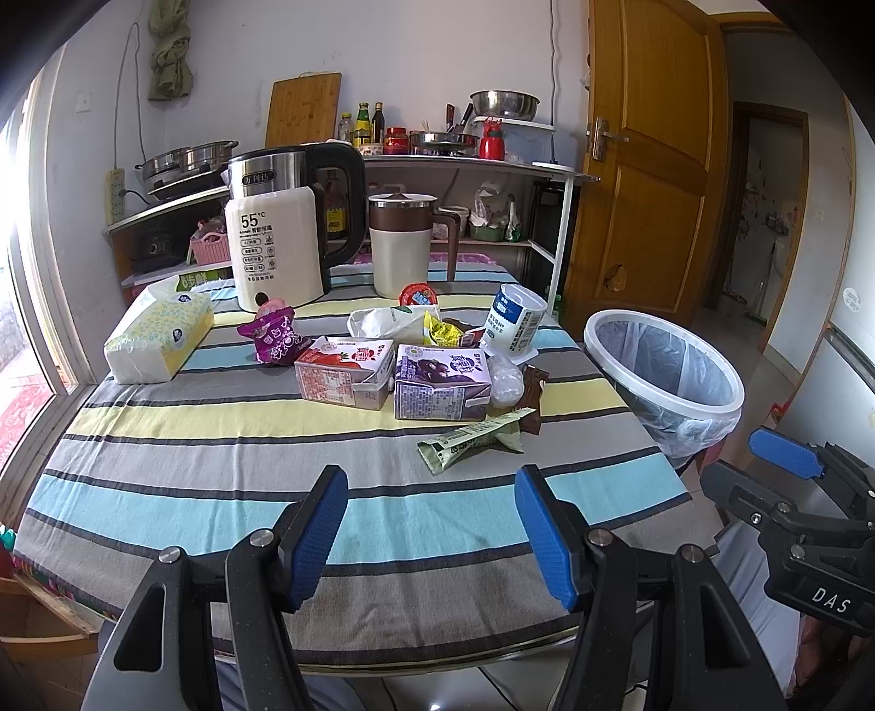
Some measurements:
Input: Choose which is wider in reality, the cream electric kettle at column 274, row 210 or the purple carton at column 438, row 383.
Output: The cream electric kettle
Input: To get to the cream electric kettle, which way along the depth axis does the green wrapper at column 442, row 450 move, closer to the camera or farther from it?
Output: Farther
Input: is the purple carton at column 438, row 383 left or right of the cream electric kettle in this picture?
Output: Right
